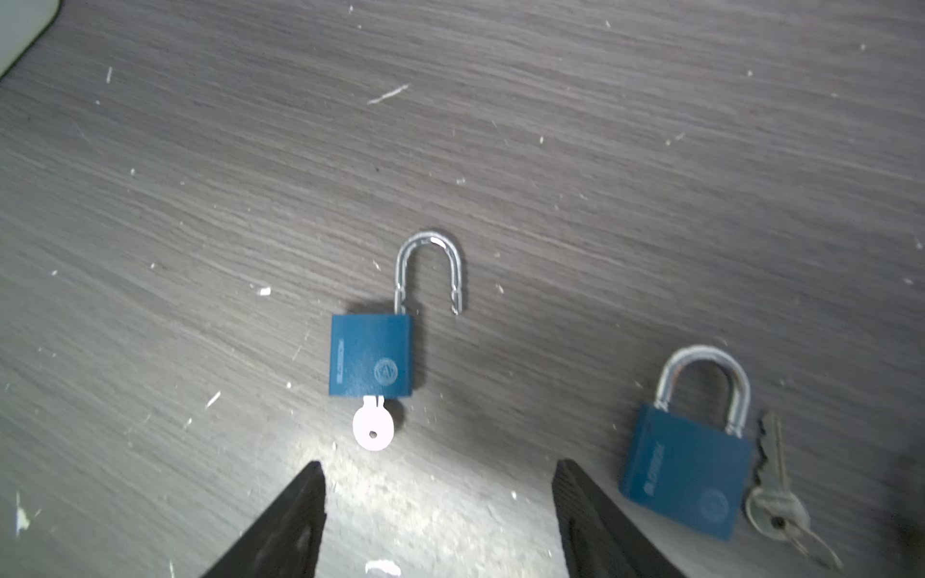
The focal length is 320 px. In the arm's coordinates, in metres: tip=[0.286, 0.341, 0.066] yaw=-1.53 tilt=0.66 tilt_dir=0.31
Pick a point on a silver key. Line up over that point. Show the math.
Silver key: pixel (372, 427)
Where the gripper would land: (462, 432)
Gap right in the picture ≈ -0.039 m
Gap up in the picture ≈ 0.003 m
Picture right, in the arm's axes = (cos(yaw), sin(yaw)) = (cos(-1.53), sin(-1.53)) = (0.041, -0.999)
Picture up, in the arm's axes = (-sin(yaw), cos(yaw)) = (0.999, 0.041)
Move = gap right × picture right + gap up × picture up = -0.039 × (0.041, -0.999) + 0.003 × (0.999, 0.041) = (0.001, 0.039) m
Target = tip + move = (0.286, 0.341) + (0.001, 0.039) = (0.287, 0.380) m
Distance to move = √(0.001² + 0.039²) = 0.039 m
Lined up before moving (within 0.02 m)? 0.039 ≥ 0.02, so no
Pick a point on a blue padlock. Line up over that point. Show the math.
Blue padlock: pixel (370, 358)
Where the gripper would land: (462, 432)
Gap right in the picture ≈ -0.038 m
Gap up in the picture ≈ 0.032 m
Picture right, in the arm's axes = (cos(yaw), sin(yaw)) = (cos(-1.53), sin(-1.53)) = (0.041, -0.999)
Picture up, in the arm's axes = (-sin(yaw), cos(yaw)) = (0.999, 0.041)
Move = gap right × picture right + gap up × picture up = -0.038 × (0.041, -0.999) + 0.032 × (0.999, 0.041) = (0.030, 0.039) m
Target = tip + move = (0.286, 0.341) + (0.030, 0.039) = (0.316, 0.380) m
Distance to move = √(0.030² + 0.039²) = 0.049 m
Lined up before moving (within 0.02 m)? 0.049 ≥ 0.02, so no
